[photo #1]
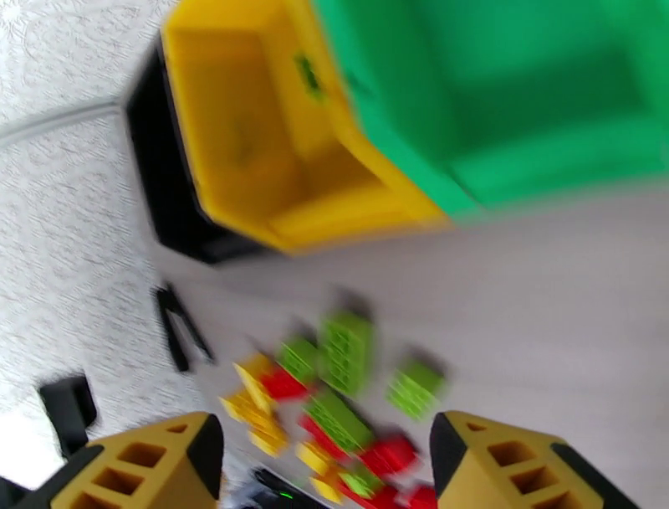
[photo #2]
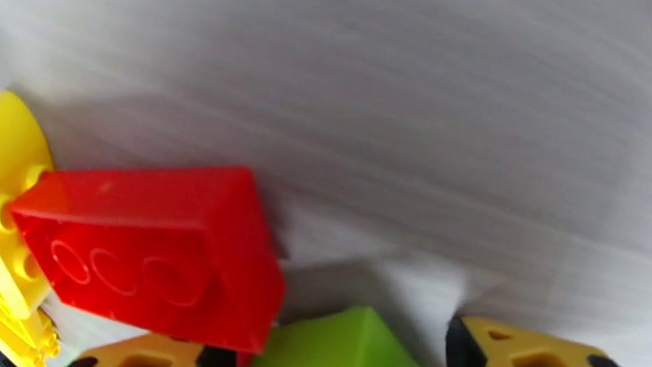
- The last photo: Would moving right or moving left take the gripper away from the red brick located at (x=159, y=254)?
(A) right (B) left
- A
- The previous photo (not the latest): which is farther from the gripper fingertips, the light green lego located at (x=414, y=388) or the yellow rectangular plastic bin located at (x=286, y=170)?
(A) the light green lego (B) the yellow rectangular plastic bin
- B
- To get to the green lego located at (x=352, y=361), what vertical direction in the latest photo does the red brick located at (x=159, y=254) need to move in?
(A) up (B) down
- B
